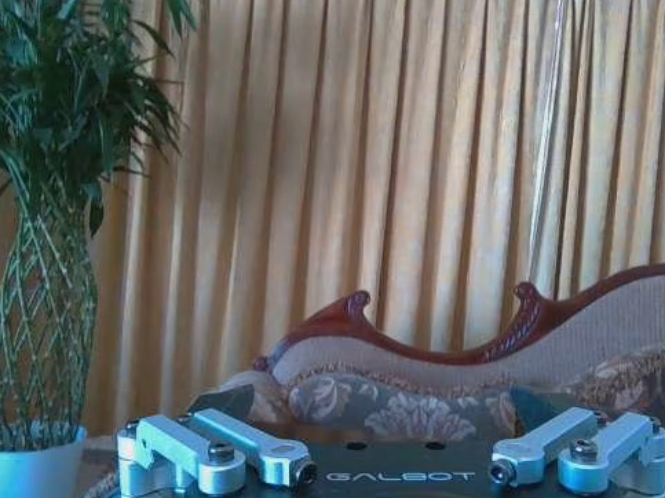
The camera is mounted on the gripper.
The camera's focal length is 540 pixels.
### Along the viewing direction, how far away is the surface at [103, 292]?
A. 115cm B. 243cm C. 513cm
B

### Range to the surface at [522, 109]?
A. 121cm B. 231cm
B

### Distance of the surface at [427, 270] relative to the surface at [351, 139]?
A. 116cm B. 66cm
B

### The surface at [545, 40] to the surface at [522, 109], how far?
A. 44cm B. 62cm C. 22cm D. 31cm
D

